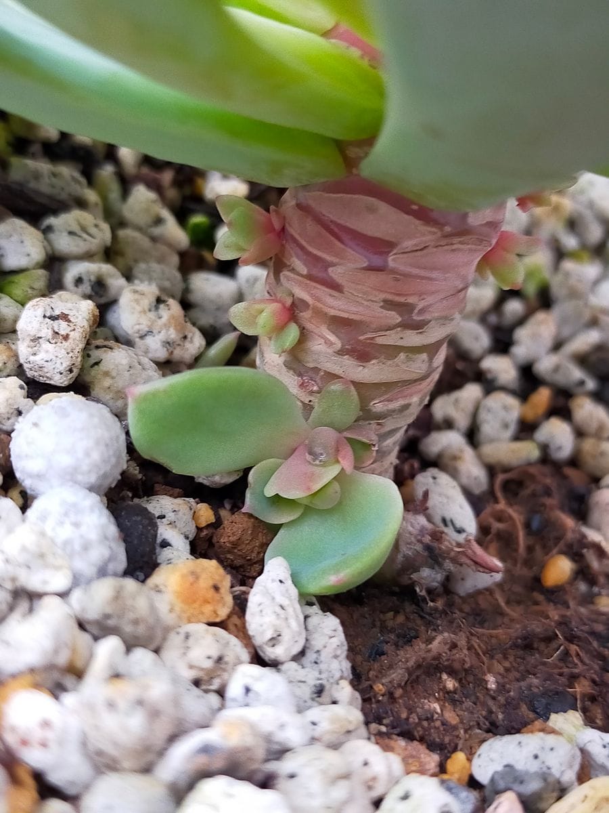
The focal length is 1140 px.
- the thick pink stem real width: 1.7 centimeters
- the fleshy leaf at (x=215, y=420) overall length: 1.5 centimeters
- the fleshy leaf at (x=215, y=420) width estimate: 0.9 centimeters
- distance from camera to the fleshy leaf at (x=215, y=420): 9.7 centimeters
